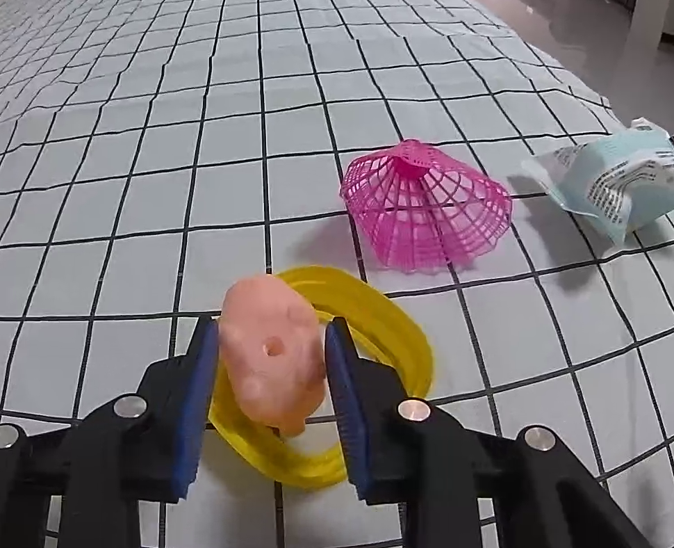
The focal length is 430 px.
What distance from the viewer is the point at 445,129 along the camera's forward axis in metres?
0.239

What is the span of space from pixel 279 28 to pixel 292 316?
306 millimetres

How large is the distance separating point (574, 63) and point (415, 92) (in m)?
2.298

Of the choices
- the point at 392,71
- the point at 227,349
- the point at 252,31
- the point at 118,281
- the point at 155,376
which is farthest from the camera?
the point at 252,31

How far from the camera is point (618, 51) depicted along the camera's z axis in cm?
206.1

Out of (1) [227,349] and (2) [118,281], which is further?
(2) [118,281]

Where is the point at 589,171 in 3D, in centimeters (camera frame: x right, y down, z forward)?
(12.0, -4.3, 17.1)

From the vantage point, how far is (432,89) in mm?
265

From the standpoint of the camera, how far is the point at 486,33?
327 mm

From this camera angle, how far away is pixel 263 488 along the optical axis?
0.127m

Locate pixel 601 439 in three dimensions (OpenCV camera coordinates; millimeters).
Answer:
(104, 66, 133)

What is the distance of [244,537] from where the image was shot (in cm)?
11.6

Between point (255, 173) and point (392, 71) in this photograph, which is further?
point (392, 71)

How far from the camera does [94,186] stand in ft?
0.687

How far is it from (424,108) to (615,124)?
0.519ft

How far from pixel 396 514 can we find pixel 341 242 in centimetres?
11.5

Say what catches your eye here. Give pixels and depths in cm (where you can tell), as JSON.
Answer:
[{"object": "light blue wrapper", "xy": [627, 179], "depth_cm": 16.3}, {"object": "yellow plastic lid", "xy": [401, 332], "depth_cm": 14.7}, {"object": "pink mesh cone", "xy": [424, 200]}, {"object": "peach rubber toy", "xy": [272, 360], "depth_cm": 12.1}]

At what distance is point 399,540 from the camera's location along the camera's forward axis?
0.118m
